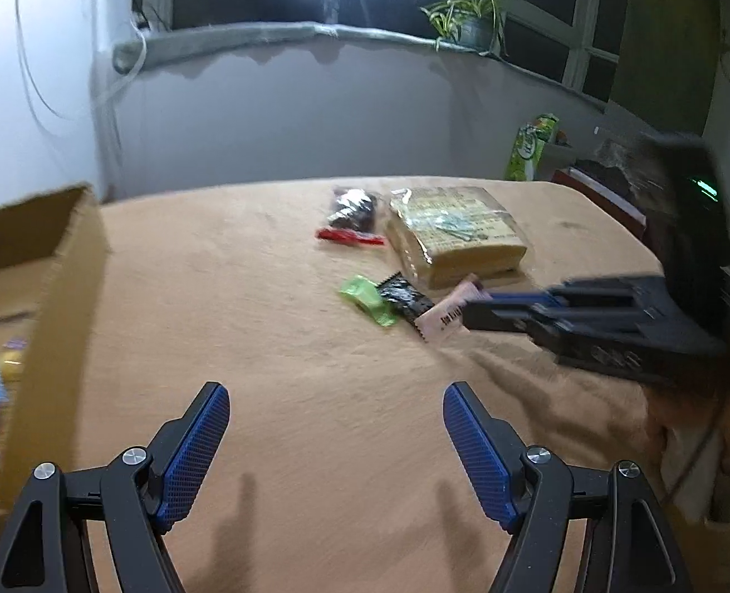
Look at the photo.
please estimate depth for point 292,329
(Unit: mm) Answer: about 207 mm
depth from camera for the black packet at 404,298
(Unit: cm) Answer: about 22.7 cm
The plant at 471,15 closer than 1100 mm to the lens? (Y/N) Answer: Y
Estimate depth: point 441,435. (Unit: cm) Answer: about 16.6 cm
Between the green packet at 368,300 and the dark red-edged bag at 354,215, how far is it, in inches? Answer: about 3.6 in
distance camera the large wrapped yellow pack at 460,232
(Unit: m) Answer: about 0.254 m
